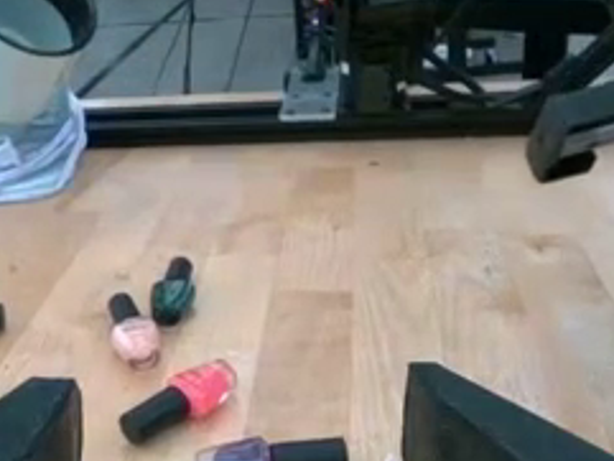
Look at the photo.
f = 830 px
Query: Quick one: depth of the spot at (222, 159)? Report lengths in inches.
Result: The distance between the lens and the spot at (222, 159) is 29.1 inches.
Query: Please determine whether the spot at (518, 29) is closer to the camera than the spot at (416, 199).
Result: No
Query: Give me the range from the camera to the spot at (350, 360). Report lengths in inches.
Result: The distance from the camera to the spot at (350, 360) is 17.3 inches.
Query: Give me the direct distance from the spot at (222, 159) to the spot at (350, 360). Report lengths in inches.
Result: The spot at (222, 159) and the spot at (350, 360) are 13.4 inches apart.
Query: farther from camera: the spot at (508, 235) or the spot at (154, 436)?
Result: As for the spot at (508, 235) and the spot at (154, 436), the farther away is the spot at (508, 235).
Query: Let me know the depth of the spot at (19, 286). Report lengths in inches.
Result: The spot at (19, 286) has a depth from the camera of 20.7 inches.
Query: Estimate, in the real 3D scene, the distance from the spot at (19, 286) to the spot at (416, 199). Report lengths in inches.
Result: The estimated distance from the spot at (416, 199) to the spot at (19, 286) is 11.6 inches.
